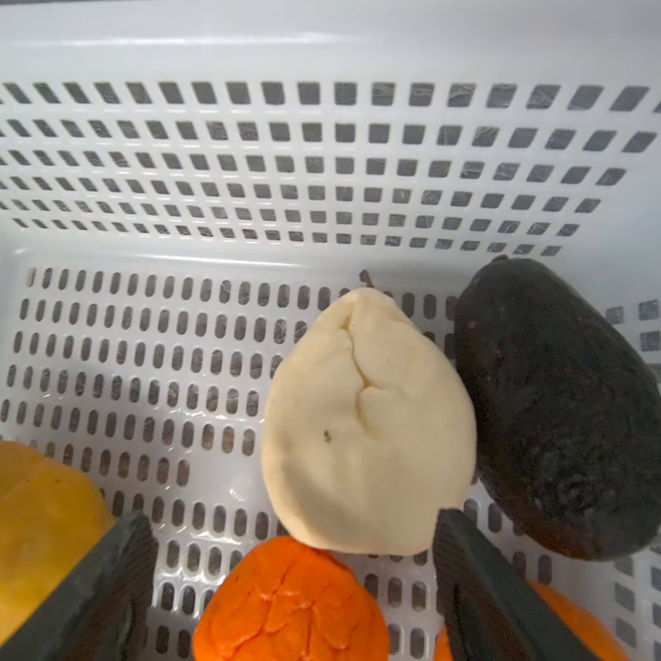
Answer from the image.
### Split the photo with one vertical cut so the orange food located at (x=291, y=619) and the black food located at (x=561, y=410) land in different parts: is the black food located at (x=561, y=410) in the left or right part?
right

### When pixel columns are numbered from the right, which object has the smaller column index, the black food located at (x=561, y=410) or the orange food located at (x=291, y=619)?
the black food

